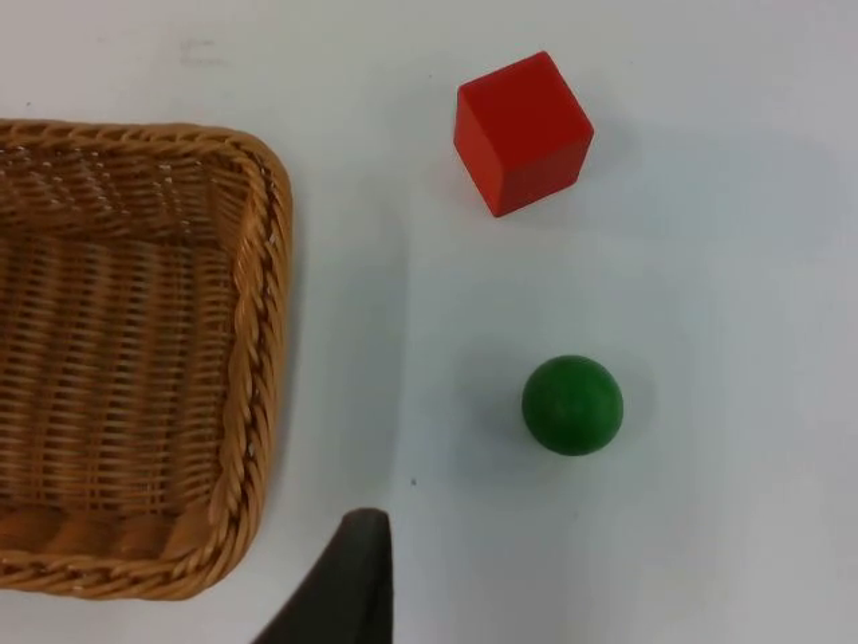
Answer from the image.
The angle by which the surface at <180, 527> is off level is 61°.
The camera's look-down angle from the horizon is 68°.
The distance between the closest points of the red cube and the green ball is 9 centimeters.
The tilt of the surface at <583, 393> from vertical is 85°.
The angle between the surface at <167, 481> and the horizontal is 1°.
